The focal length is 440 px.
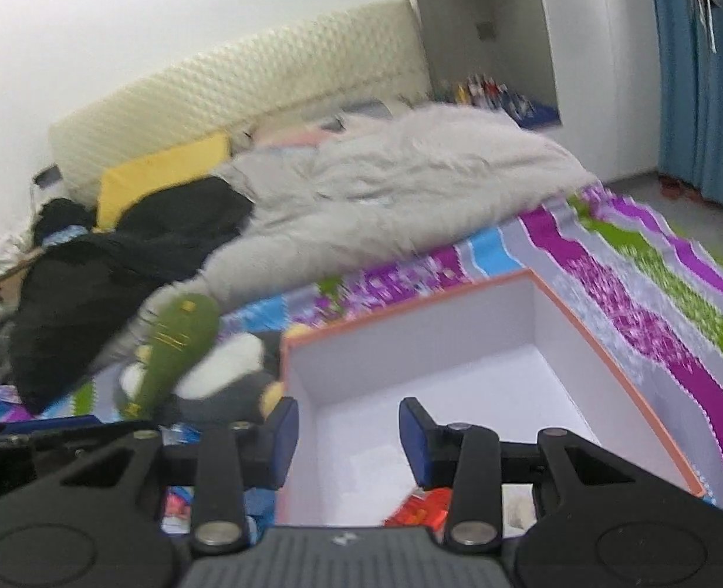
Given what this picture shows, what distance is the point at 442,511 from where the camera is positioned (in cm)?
36.8

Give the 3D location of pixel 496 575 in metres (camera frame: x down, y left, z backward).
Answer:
(0.036, -0.018, -0.046)

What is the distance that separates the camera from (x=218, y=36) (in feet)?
5.449

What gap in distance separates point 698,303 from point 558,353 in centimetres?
28.4

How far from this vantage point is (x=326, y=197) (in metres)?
0.980

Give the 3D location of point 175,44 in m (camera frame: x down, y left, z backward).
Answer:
(-1.149, 0.843, -1.633)

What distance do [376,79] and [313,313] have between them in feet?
4.944

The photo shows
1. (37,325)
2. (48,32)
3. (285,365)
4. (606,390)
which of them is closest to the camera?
(606,390)

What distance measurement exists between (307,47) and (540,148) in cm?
121.3

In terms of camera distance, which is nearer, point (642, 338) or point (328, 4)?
point (642, 338)

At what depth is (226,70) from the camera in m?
1.698

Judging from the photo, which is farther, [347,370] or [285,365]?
[347,370]

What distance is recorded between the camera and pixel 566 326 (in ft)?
1.406

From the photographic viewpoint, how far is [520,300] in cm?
51.4

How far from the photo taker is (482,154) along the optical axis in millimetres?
1043

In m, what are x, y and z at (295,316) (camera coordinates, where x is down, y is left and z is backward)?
(0.038, 0.111, -0.733)

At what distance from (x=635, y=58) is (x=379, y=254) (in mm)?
1887

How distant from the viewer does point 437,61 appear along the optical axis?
1.861 meters

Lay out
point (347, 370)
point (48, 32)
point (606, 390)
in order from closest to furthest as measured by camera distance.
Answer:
point (606, 390) < point (347, 370) < point (48, 32)

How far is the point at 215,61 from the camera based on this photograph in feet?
5.480

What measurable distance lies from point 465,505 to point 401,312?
445mm

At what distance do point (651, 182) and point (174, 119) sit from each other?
2.463 meters
